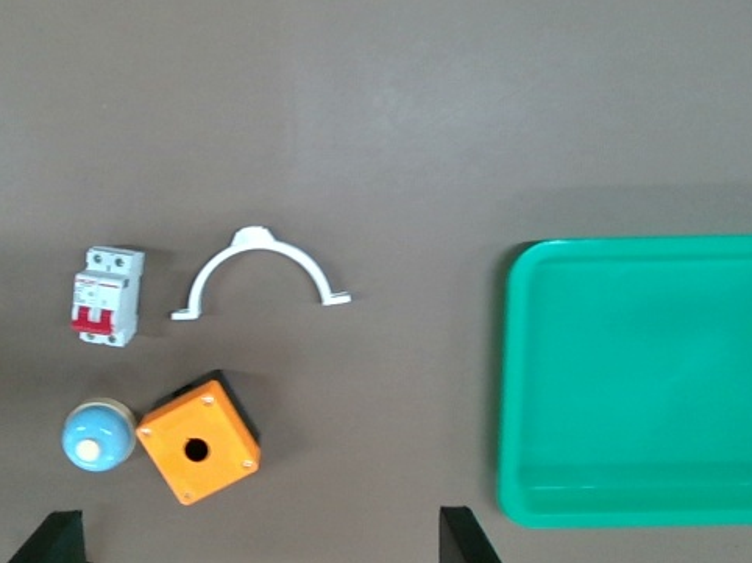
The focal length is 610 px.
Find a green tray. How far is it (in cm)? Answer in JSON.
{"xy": [649, 371], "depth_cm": 54.5}
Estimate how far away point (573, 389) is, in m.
0.549
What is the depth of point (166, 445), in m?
0.495
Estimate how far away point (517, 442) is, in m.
0.554
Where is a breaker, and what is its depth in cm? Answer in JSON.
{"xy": [105, 289], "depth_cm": 46.9}
